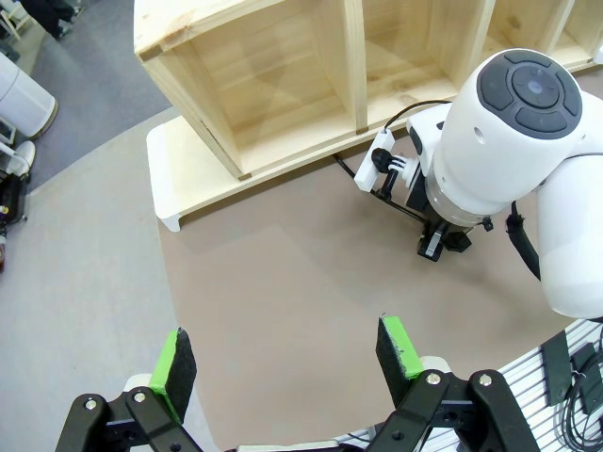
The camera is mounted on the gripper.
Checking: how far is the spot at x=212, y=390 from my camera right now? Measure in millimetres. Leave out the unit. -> 486
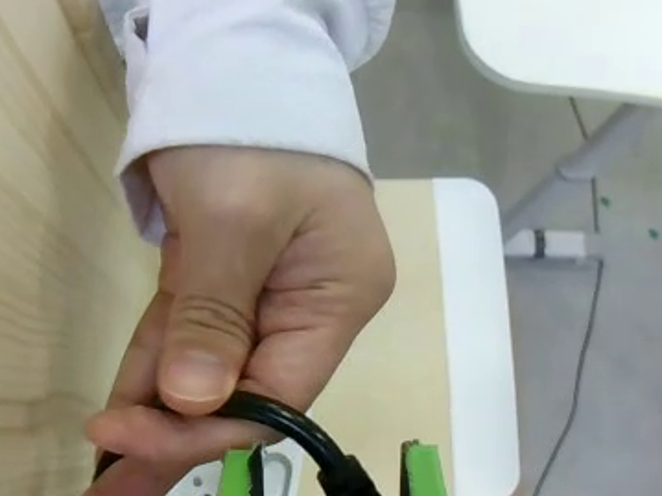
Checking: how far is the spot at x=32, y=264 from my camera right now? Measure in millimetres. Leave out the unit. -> 164
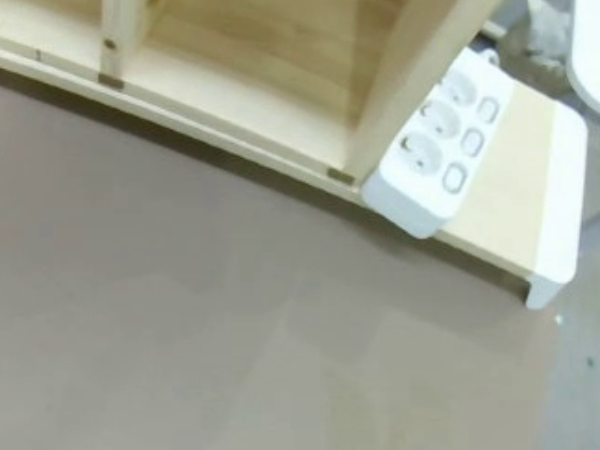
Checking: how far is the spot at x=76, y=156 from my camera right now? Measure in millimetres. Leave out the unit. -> 528
